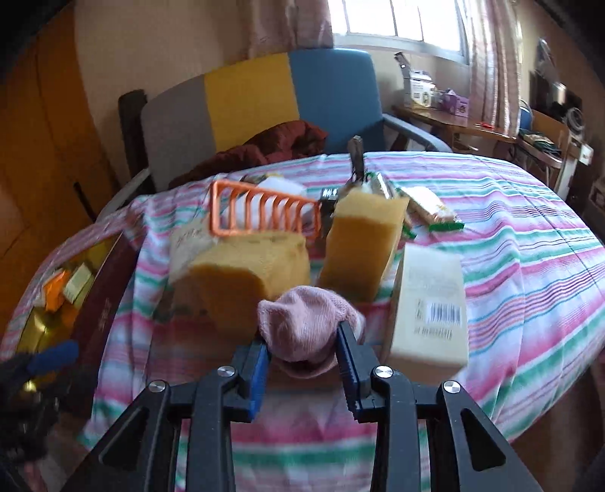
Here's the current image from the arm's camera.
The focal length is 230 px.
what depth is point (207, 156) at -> 0.899 meters
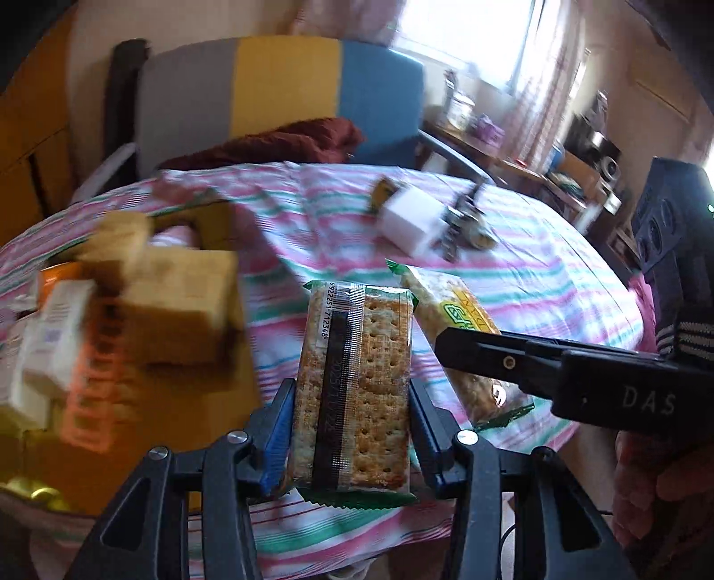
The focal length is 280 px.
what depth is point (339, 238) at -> 0.321 meters
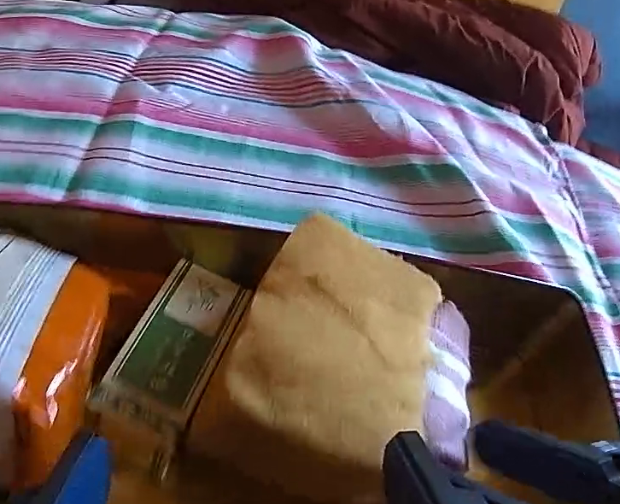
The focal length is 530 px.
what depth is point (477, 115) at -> 0.397 meters
